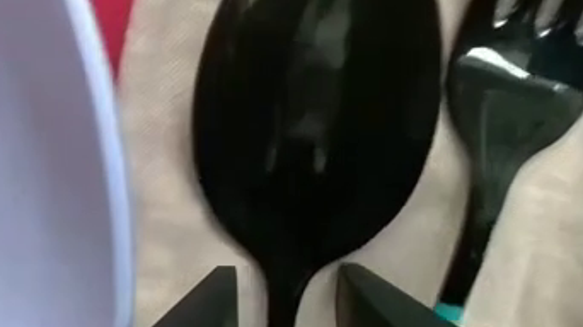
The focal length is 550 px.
Input: Reading across the image the way English is read, which one comes later, the glossy black spoon at [319, 89] or the black fork at [537, 40]?
Output: the black fork
Input: If the column index for the black fork at [537, 40] were accidentally copied from the glossy black spoon at [319, 89], would it be too large or too small, with columns numbered left to right?
Output: too small
